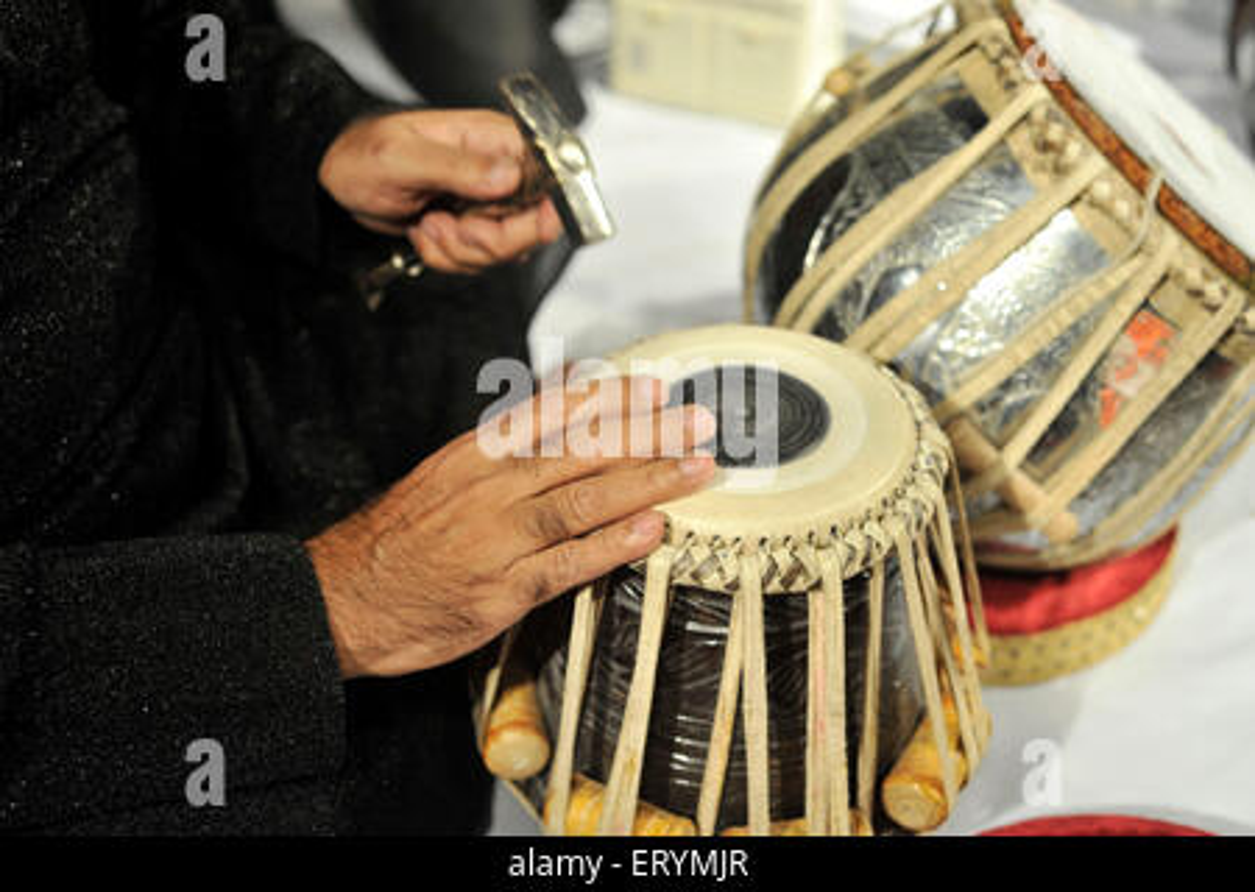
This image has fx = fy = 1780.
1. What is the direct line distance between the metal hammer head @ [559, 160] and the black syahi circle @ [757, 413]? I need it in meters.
0.160 m.
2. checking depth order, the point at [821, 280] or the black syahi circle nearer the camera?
The black syahi circle.
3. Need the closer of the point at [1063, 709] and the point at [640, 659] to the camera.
The point at [640, 659].
